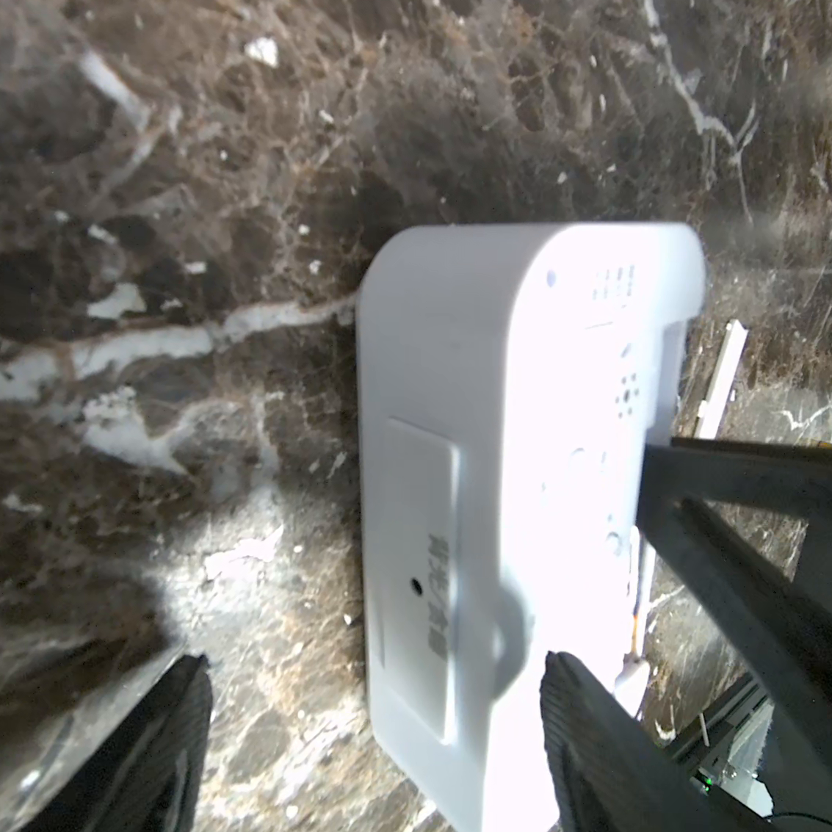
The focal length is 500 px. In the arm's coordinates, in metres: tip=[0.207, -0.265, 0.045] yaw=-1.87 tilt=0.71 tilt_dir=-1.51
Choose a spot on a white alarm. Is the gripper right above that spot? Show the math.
White alarm: at (520, 326)
Spot straight below the gripper: (286, 595)
Error right in the image ≈ 0.015 m
Error up in the image ≈ 0.063 m
Image right, in the arm's axes = (cos(yaw), sin(yaw)) = (cos(-1.87), sin(-1.87)) = (-0.295, -0.956)
Image up, in the arm's axes = (-sin(yaw), cos(yaw)) = (0.956, -0.295)
Move = error right × image right + error up × image up = 0.015 × (-0.295, -0.956) + 0.063 × (0.956, -0.295) = (0.056, -0.033) m
Target = tip + move = (0.207, -0.265) + (0.056, -0.033) = (0.263, -0.298) m
Length of the move = √(0.056² + (-0.033)²) = 0.065 m
Lined up (within 0.02 m)? 0.065 ≥ 0.02, so no
